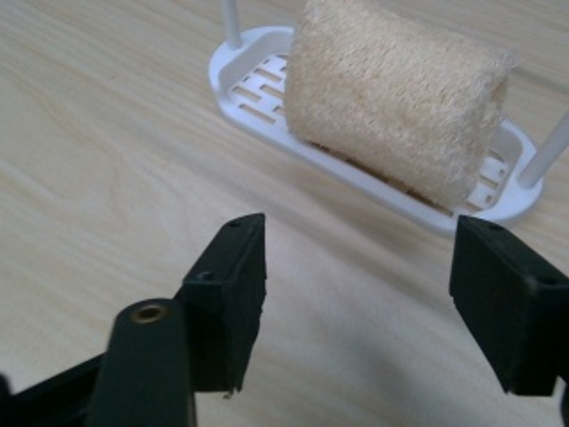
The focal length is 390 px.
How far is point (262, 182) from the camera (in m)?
0.173
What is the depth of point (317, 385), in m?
0.130
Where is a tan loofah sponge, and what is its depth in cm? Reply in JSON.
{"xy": [395, 84], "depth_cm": 13.2}
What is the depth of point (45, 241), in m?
0.155
